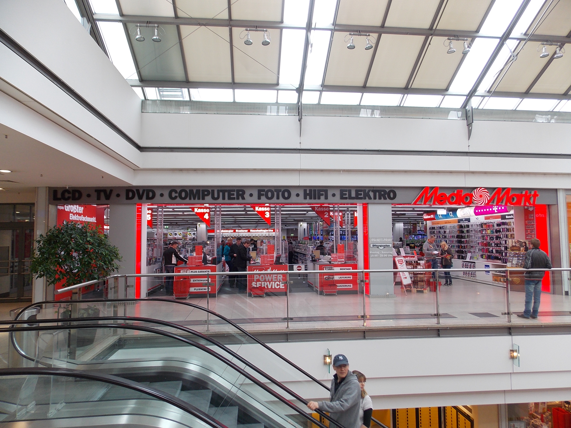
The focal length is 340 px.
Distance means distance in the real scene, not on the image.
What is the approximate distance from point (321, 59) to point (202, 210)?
5.77 meters

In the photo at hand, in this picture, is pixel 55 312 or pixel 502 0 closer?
pixel 55 312

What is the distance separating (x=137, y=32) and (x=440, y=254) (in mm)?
10620

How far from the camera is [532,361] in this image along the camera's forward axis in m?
6.55

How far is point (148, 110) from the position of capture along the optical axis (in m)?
9.55

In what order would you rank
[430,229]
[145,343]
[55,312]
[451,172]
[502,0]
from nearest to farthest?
[145,343], [55,312], [502,0], [451,172], [430,229]

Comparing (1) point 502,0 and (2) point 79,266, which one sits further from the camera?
(1) point 502,0

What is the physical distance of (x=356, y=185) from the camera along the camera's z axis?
9938 mm

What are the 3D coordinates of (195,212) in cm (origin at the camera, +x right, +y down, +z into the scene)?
(-293, -6, 1110)

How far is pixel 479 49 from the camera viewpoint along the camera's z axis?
9312 millimetres

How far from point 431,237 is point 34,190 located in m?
11.9

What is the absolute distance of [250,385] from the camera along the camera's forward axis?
3629mm

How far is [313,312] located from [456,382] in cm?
305

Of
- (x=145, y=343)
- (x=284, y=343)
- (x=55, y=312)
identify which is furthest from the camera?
(x=284, y=343)

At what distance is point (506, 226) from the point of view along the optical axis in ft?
38.8

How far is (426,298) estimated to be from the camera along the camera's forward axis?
6.73 meters

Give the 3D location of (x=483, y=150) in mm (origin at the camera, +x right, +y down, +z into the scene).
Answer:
(5831, -1865, 10023)

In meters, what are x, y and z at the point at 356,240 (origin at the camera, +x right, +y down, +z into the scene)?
(2.61, 0.98, 12.50)

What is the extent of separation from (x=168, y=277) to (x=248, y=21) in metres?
6.29

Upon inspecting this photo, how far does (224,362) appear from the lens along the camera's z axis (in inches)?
147

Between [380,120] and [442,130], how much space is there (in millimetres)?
1858

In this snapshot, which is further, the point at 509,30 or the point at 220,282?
the point at 509,30

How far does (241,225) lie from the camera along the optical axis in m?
23.2
